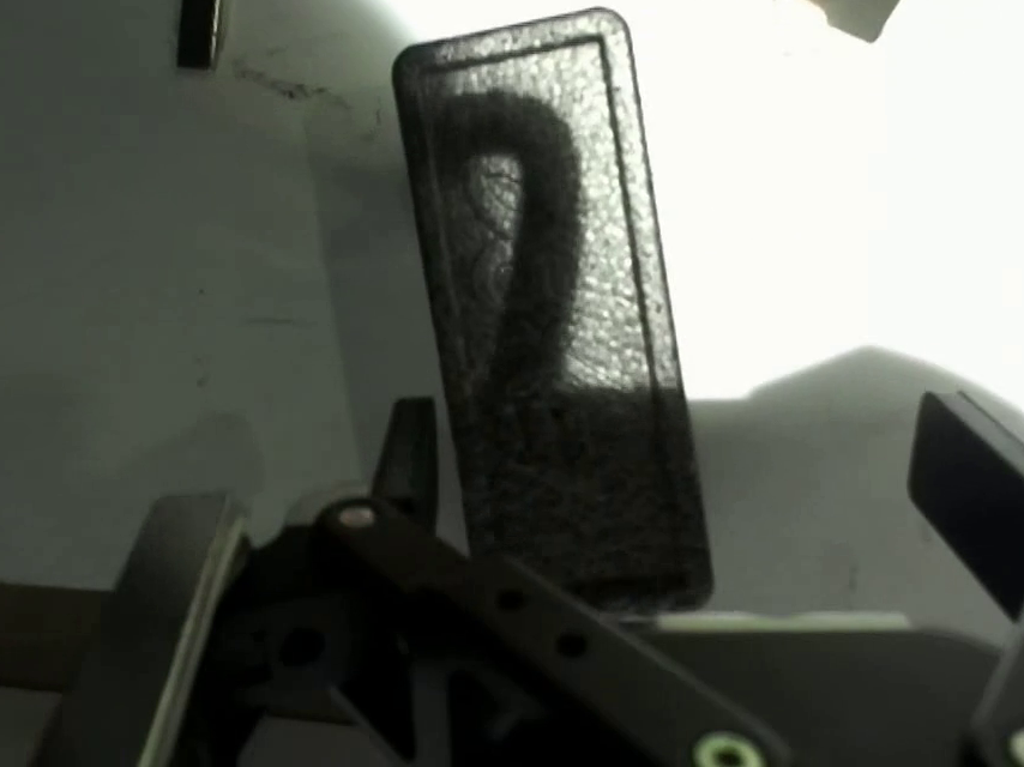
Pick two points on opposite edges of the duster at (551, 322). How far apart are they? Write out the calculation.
Physical span ≈ 4.8 cm
Opposite edges: (437, 341), (669, 304)
Apparent span = √((669 − 437)² + (341 − 304)²) = 235 px
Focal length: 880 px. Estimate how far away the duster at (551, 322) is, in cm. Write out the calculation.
Distance = focal length × physical span ÷ apparent span = 880 × 4.8 ÷ 235 = 18.0 cm
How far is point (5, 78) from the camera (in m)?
0.23
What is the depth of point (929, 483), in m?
0.16
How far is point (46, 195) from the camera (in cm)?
23.2
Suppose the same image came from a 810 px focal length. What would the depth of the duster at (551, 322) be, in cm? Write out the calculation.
Distance = focal length × physical span ÷ apparent span = 810 × 4.8 ÷ 235 = 16.5 cm
